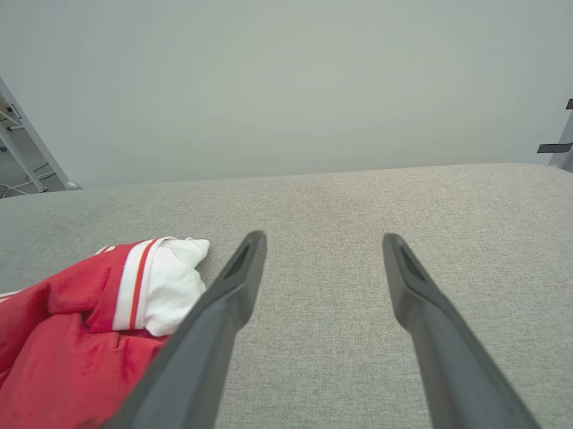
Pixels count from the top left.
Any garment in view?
Yep
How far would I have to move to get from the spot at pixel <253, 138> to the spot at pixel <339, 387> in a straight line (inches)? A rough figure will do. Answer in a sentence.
A straight line from the spot at pixel <253, 138> to the spot at pixel <339, 387> would be 21 inches long.
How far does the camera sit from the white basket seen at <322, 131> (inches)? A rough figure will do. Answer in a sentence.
I'd need a view that shows the white basket, and this one doesn't.
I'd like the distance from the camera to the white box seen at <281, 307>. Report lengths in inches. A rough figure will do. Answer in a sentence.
This image doesn't seem to have a white box in it.
